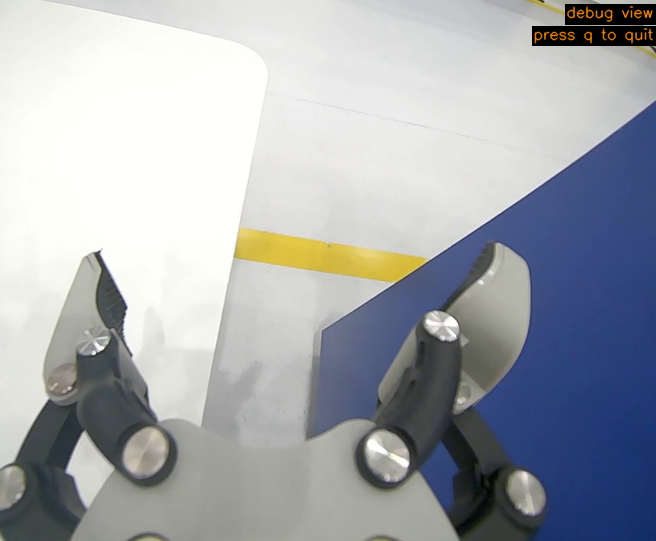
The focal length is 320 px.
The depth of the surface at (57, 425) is 7.1 cm.
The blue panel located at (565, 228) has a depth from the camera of 23.7 cm.
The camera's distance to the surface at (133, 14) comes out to 105.2 cm.
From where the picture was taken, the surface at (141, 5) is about 107.9 cm away.
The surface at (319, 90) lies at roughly 116.8 cm from the camera.
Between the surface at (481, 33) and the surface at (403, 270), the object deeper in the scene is the surface at (481, 33).
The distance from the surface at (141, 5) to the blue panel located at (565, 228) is 164.1 cm.
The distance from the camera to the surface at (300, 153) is 103.6 cm.
